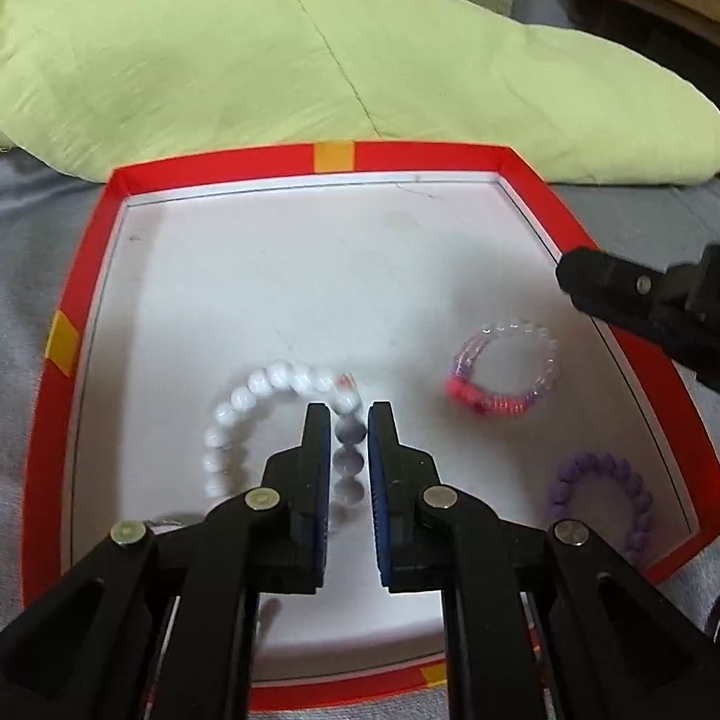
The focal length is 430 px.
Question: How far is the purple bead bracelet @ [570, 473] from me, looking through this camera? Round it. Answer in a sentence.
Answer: The distance from the camera to the purple bead bracelet @ [570, 473] comes out to 14 centimeters.

